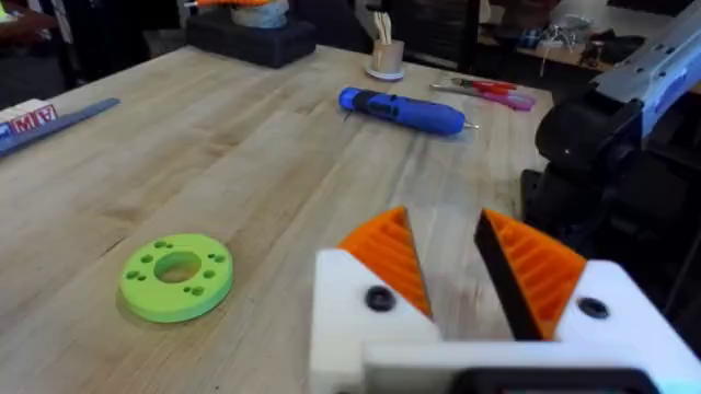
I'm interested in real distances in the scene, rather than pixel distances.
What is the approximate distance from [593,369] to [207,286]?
296 mm

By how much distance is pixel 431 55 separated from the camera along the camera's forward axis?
172.1 cm

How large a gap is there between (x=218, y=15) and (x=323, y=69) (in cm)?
24.7

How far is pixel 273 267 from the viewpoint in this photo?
0.376 m

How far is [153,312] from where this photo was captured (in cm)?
30.8

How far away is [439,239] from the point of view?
434 millimetres

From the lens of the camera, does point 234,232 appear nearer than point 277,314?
No

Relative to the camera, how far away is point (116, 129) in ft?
1.806

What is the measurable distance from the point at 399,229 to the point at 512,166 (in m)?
0.486

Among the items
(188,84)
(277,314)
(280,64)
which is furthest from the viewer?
(280,64)

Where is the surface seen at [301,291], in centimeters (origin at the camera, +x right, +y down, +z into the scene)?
(-4.1, 8.1, 35.7)

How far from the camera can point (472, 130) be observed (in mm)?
664

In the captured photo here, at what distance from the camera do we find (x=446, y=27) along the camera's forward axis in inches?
64.29

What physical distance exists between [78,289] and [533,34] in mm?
2099

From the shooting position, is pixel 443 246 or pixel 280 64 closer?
pixel 443 246

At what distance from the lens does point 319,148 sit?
56.5 cm

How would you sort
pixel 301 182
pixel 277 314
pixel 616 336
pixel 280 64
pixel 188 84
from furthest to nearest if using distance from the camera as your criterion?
pixel 280 64
pixel 188 84
pixel 301 182
pixel 277 314
pixel 616 336

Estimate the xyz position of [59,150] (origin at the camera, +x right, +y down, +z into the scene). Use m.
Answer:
(-0.359, -0.063, 0.497)

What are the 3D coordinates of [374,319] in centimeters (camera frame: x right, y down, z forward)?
(0.7, 3.0, 10.3)

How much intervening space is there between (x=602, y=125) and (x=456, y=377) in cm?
37.4

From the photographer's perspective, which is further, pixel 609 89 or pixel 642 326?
pixel 609 89

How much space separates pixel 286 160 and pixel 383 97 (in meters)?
0.207

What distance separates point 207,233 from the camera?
1.327ft
